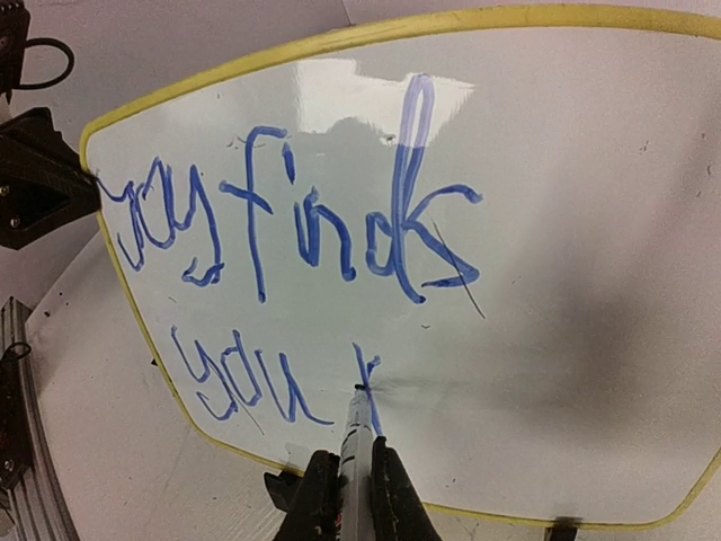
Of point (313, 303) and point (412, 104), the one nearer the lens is point (412, 104).
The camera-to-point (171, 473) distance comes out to 26 centimetres.
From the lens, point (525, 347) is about 12 centimetres away.
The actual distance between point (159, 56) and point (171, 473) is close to 53 centimetres.
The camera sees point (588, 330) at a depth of 10 centimetres.
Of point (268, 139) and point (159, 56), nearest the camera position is point (268, 139).
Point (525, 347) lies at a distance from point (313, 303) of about 8 centimetres.
